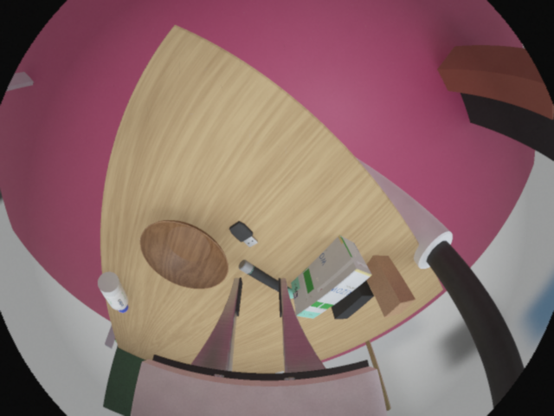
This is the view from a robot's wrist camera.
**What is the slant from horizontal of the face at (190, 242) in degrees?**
Approximately 0°.

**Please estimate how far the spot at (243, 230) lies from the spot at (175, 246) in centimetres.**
Approximately 9.5 centimetres.

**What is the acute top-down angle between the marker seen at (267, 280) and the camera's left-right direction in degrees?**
Approximately 49°.

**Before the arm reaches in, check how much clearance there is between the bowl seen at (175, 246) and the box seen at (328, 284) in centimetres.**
Approximately 9.8 centimetres.

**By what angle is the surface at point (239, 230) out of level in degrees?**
Approximately 3°.

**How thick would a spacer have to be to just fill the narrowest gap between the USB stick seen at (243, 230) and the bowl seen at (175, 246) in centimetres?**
Approximately 1.9 centimetres.

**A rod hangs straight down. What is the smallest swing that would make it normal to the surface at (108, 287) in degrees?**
Approximately 89°.

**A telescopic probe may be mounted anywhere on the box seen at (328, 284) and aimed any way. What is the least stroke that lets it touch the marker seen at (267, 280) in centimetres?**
Approximately 0.6 centimetres.

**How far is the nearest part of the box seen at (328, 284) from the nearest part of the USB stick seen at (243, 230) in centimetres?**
Approximately 8.3 centimetres.

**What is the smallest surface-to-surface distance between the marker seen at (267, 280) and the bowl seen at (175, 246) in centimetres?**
Approximately 2.1 centimetres.

